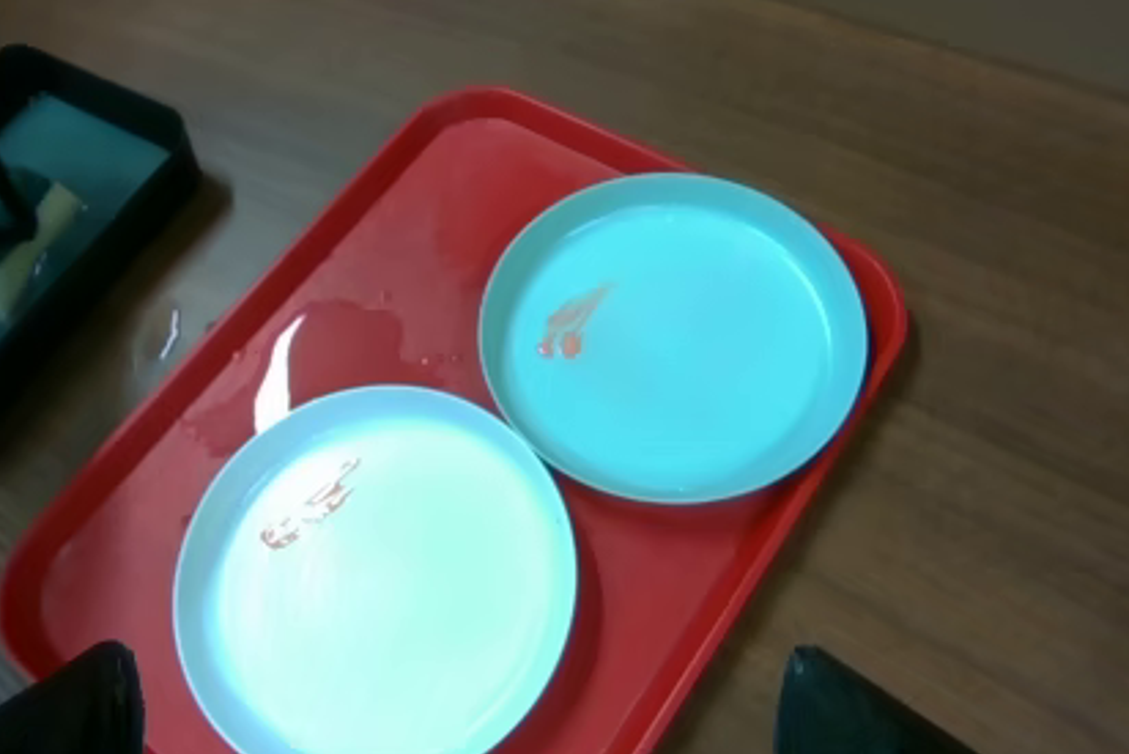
Input: Suppose the robot wants the red tray near column 385, row 272 to leave its view as fast as possible. Should it rotate the camera left or right?
Output: Right.
Input: Which image half, left or right, should the arm drop a lid in so it is on the other side from the part of the plate near column 376, row 555?
Output: Right.
